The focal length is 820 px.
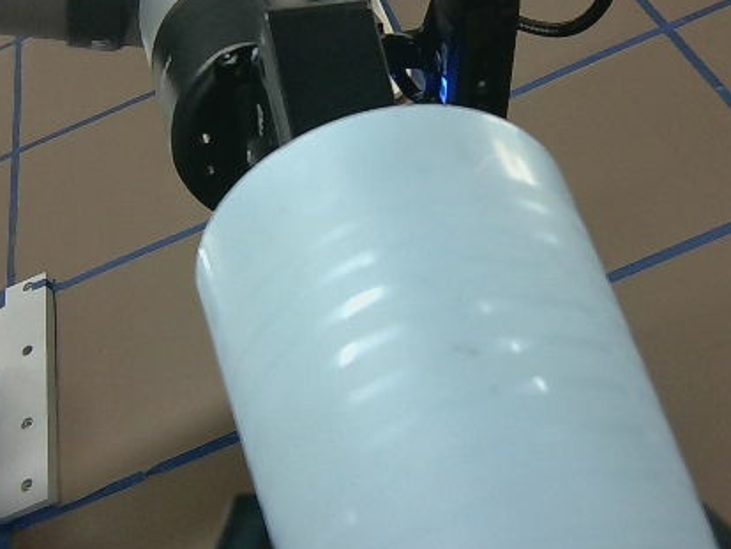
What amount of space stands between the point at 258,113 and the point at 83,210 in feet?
2.352

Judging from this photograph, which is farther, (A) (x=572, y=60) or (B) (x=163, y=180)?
(B) (x=163, y=180)

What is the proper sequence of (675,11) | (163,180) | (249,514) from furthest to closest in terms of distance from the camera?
(163,180)
(675,11)
(249,514)

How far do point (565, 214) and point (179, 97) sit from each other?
143mm

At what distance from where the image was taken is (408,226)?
5.20 inches

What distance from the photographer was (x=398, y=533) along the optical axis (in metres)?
0.110

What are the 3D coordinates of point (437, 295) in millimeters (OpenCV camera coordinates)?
(11, 3, 124)

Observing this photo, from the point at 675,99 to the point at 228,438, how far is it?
0.495 m

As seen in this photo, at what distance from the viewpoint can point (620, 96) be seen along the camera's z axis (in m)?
0.756

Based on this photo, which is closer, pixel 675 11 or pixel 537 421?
pixel 537 421

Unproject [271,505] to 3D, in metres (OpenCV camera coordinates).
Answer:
(-0.015, 0.036, 0.131)

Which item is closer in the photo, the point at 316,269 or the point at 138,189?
the point at 316,269

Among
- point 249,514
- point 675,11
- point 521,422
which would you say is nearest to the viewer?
point 521,422

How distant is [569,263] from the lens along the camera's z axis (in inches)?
5.45

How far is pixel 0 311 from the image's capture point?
0.845 metres

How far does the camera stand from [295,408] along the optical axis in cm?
12.8

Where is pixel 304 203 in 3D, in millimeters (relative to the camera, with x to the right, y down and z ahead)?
(-10, -12, 140)

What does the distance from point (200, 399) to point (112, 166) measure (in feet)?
1.130

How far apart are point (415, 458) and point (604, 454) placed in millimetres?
27

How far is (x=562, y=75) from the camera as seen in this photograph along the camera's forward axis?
0.795 metres

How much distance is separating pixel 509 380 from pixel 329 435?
0.090 ft

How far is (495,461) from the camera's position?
110 mm

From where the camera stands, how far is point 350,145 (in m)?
0.142
